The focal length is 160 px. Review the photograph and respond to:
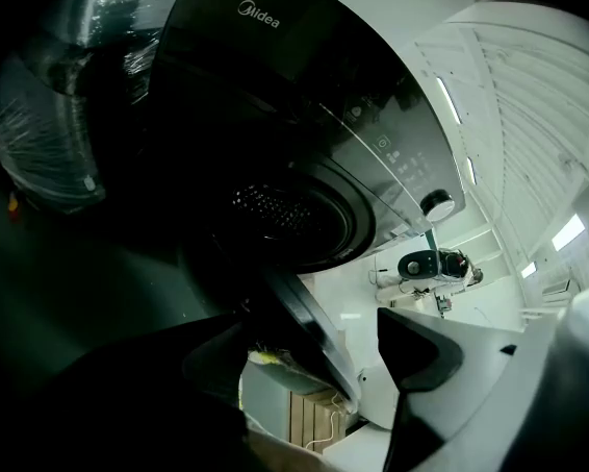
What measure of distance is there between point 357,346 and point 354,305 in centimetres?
43.1

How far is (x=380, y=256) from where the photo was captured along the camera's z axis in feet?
7.487

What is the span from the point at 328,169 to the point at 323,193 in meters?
0.046

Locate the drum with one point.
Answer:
(289, 208)

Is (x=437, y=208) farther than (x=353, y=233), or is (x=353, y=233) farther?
(x=353, y=233)

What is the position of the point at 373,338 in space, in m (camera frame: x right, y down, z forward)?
(0.911, 1.225, 1.536)

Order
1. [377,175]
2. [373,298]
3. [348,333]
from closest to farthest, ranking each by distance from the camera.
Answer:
[377,175]
[348,333]
[373,298]

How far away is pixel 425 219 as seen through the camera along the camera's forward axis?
27.2 cm

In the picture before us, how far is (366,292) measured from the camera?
175.3 cm

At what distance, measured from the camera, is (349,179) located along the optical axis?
211mm

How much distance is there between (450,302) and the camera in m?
2.812

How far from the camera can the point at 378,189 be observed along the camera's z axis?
0.218 m

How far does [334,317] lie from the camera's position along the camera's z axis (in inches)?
50.69

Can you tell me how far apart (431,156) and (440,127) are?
0.145 ft

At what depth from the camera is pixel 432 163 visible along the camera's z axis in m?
0.165

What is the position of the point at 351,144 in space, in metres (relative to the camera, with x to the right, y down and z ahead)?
(0.066, -0.111, 0.166)

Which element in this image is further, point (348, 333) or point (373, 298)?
point (373, 298)

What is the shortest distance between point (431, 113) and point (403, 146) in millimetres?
54
